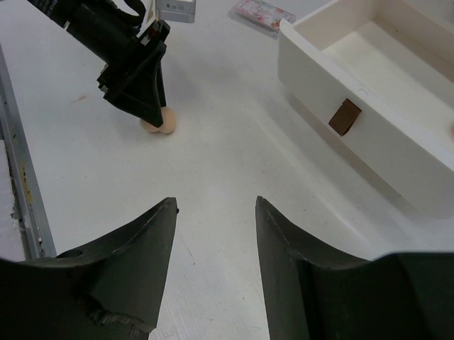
The Euclidean distance from the gripper fingertips to the small brown handle at 347,113 is 199mm.
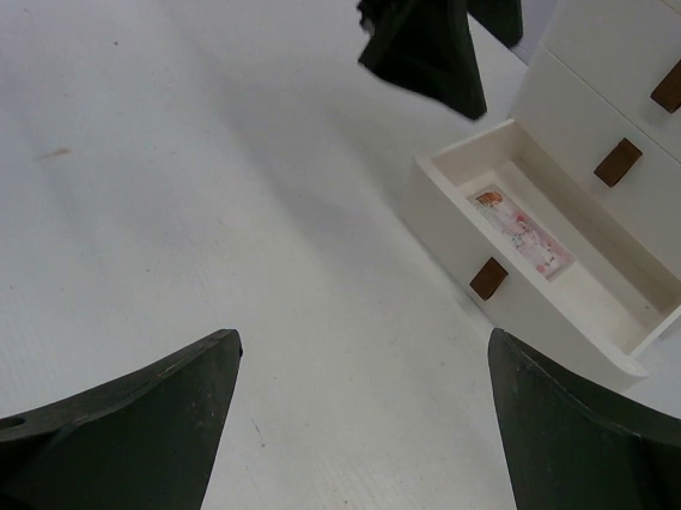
The Euclidean distance from the gripper fingertips to the small brown handle at 491,277 is 266mm.
